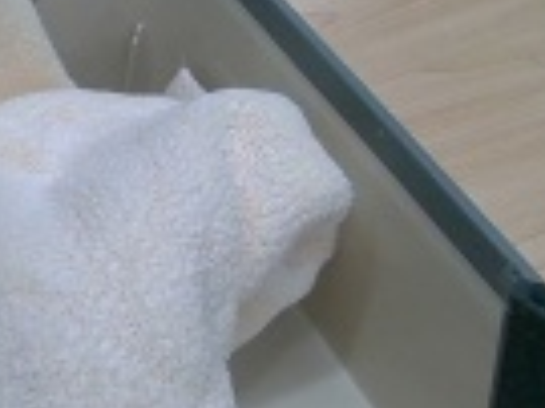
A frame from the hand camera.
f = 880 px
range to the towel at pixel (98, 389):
0.179 meters.
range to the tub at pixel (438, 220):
0.256 meters.
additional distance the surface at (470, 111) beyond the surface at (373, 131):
0.155 meters.
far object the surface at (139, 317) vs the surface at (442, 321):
The surface at (442, 321).
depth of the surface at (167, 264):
0.202 meters.
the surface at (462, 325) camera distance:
0.257 meters.
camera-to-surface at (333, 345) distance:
0.310 meters.
